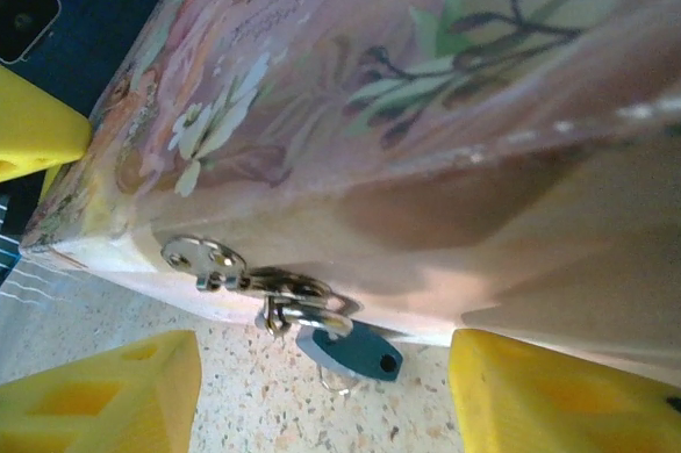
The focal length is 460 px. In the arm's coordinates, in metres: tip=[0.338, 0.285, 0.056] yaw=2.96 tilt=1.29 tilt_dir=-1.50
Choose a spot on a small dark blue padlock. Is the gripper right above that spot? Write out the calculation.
Small dark blue padlock: pixel (363, 353)
Where the gripper would land: (438, 404)
Gap right in the image: about -0.008 m
Gap up in the image: about 0.010 m
Image right, in the arm's axes = (cos(yaw), sin(yaw)) = (cos(2.96), sin(2.96)) = (-0.984, 0.181)
Image up, in the arm's axes = (-sin(yaw), cos(yaw)) = (-0.181, -0.984)
Move = gap right * image right + gap up * image up = -0.008 * (-0.984, 0.181) + 0.010 * (-0.181, -0.984) = (0.006, -0.011) m
Goal = tip + move = (0.338, 0.285) + (0.006, -0.011) = (0.344, 0.274) m
Length of the move = sqrt(0.006^2 + (-0.011)^2) = 0.013 m
Lined up (within 0.02 m)? 0.013 < 0.02, so yes
